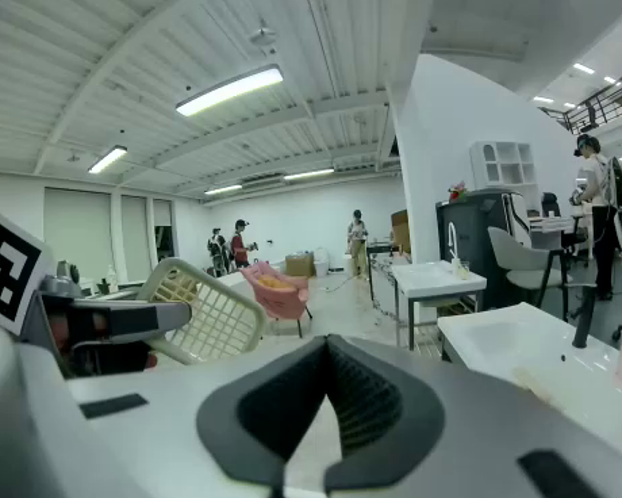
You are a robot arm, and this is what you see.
further back: the surface at (379, 149) or the surface at (210, 123) = The surface at (379, 149)
the surface at (423, 83) observed depth = 2.22 meters
depth of the surface at (390, 297) = 2.21 meters
